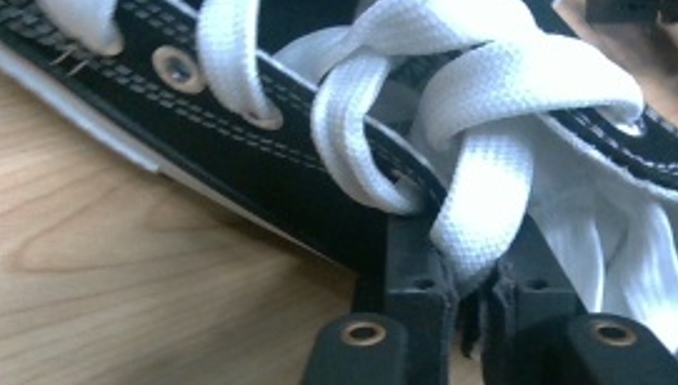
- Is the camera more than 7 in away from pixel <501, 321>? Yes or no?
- No.
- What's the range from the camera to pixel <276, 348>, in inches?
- Approx. 5.1 in.
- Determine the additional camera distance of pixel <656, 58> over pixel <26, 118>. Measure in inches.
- Approx. 7.4 in.
